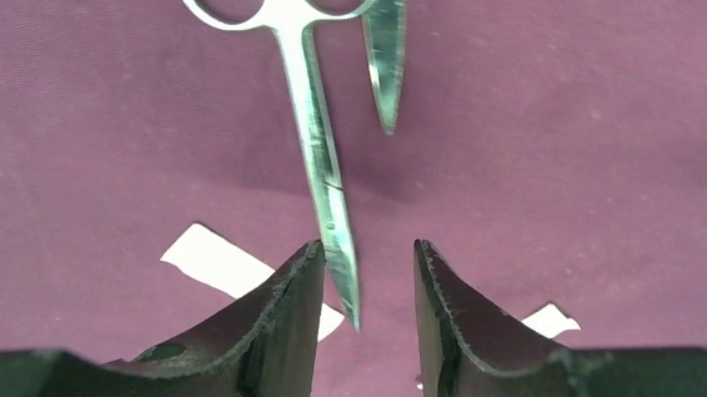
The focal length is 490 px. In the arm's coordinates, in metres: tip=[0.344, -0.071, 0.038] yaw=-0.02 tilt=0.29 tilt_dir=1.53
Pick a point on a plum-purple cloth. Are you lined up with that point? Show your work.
Plum-purple cloth: at (586, 152)
Spot straight below the gripper: (371, 201)
Error right in the picture ≈ 0.071 m
Error up in the picture ≈ 0.019 m
Picture right, in the arm's axes = (cos(yaw), sin(yaw)) = (cos(-0.02), sin(-0.02)) = (1.000, -0.020)
Picture up, in the arm's axes = (-sin(yaw), cos(yaw)) = (0.020, 1.000)
Move = error right · picture right + error up · picture up = 0.071 · (1.000, -0.020) + 0.019 · (0.020, 1.000) = (0.071, 0.018) m
Goal = tip + move = (0.344, -0.071) + (0.071, 0.018) = (0.415, -0.053) m
Length of the move = √(0.071² + 0.018²) = 0.073 m
Lined up (within 0.02 m)? 0.073 ≥ 0.02, so no
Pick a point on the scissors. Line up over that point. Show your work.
Scissors: at (286, 11)
Spot straight below the gripper: (371, 201)
Error right in the picture ≈ -0.022 m
Error up in the picture ≈ 0.065 m
Picture right, in the arm's axes = (cos(yaw), sin(yaw)) = (cos(-0.02), sin(-0.02)) = (1.000, -0.020)
Picture up, in the arm's axes = (-sin(yaw), cos(yaw)) = (0.020, 1.000)
Move = error right · picture right + error up · picture up = -0.022 · (1.000, -0.020) + 0.065 · (0.020, 1.000) = (-0.021, 0.065) m
Goal = tip + move = (0.344, -0.071) + (-0.021, 0.065) = (0.323, -0.006) m
Length of the move = √((-0.021)² + 0.065²) = 0.068 m
Lined up before the move (within 0.02 m)? 0.068 ≥ 0.02, so no
